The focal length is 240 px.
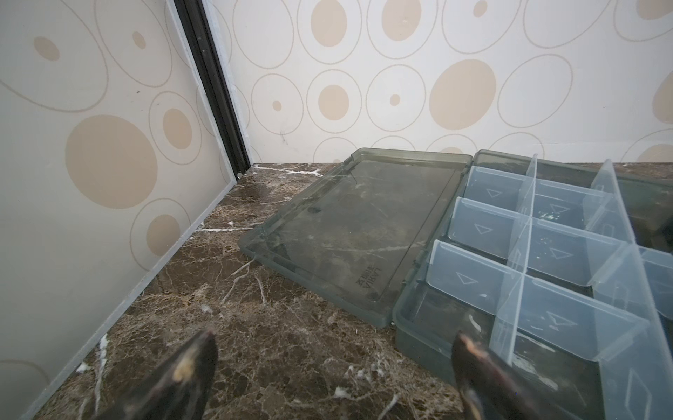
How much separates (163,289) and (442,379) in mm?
283

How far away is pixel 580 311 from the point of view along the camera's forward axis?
171 millimetres

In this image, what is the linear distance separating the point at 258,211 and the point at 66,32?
264mm

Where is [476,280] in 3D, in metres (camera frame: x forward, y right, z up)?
(0.203, 0.123, -0.058)

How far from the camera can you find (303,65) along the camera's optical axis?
418 mm

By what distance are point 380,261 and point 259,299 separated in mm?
133

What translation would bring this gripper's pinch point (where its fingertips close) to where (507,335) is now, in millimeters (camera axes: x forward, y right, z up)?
(60, 114, -28)

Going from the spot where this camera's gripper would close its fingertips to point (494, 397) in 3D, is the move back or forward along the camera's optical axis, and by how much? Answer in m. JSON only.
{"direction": "back", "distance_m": 0.024}

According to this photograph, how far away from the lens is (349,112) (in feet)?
1.476

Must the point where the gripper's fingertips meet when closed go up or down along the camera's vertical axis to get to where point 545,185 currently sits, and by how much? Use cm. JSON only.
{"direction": "up", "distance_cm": 7.5}

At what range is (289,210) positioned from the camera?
351mm

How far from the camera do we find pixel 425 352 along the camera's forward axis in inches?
7.10

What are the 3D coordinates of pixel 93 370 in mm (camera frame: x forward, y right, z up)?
(199, -203, -128)

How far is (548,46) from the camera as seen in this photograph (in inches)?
14.04

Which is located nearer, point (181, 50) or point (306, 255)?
point (306, 255)

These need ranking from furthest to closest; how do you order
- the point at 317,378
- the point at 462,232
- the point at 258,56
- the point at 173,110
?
the point at 258,56 > the point at 173,110 > the point at 462,232 > the point at 317,378

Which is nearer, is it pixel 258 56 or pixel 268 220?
pixel 268 220

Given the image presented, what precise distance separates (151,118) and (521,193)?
491 millimetres

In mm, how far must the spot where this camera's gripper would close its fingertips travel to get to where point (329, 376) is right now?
112

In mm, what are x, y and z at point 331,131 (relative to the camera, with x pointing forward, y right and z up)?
(475, -4, 145)

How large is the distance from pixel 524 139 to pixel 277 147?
18.77 inches

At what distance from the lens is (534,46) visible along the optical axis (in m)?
0.359

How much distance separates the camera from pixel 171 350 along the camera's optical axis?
0.206 metres

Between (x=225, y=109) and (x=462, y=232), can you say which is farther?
(x=225, y=109)

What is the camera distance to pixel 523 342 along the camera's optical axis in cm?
18.8

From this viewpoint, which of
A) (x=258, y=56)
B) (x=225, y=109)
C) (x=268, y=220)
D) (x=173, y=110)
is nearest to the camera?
(x=268, y=220)

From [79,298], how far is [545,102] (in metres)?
0.697
